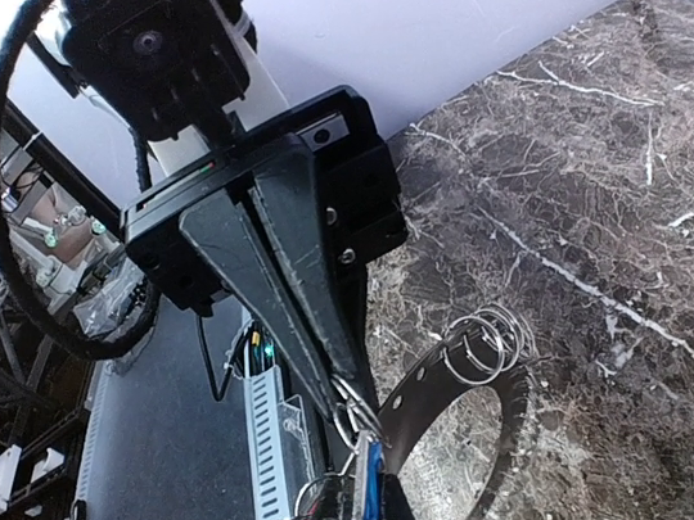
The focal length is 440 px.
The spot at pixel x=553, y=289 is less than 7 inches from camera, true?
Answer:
no
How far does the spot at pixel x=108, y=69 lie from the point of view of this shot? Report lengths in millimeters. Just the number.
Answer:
87
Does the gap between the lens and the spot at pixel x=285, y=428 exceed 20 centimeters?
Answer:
yes
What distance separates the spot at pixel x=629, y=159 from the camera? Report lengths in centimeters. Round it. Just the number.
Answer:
36
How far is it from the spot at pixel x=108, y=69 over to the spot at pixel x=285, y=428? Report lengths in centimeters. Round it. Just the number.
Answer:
36
